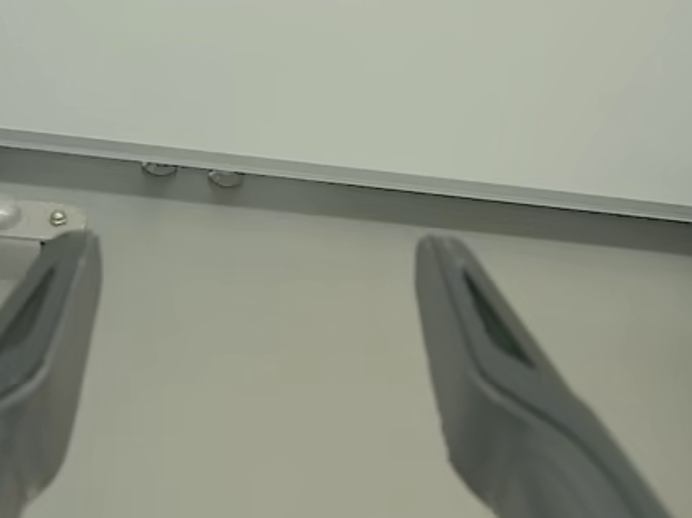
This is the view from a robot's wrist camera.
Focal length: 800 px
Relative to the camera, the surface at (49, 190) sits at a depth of 78.0 centimetres.
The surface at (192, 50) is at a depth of 67.5 centimetres.
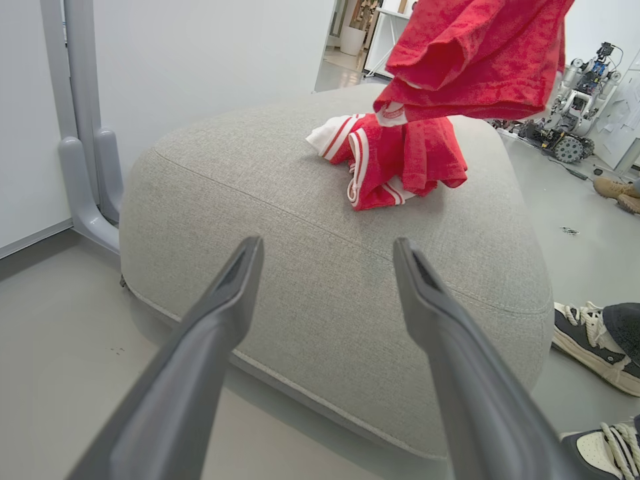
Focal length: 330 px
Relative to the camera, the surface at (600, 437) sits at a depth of 51.7 centimetres.
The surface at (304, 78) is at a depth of 124.8 centimetres.
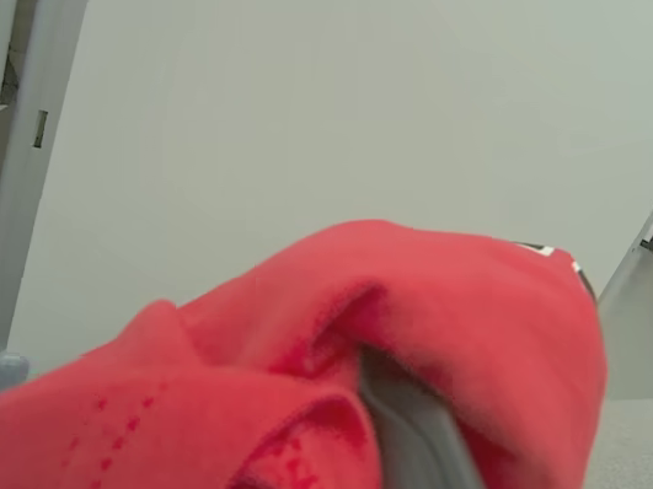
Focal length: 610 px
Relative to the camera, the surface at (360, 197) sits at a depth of 76.1 centimetres.
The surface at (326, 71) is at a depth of 65.1 centimetres.
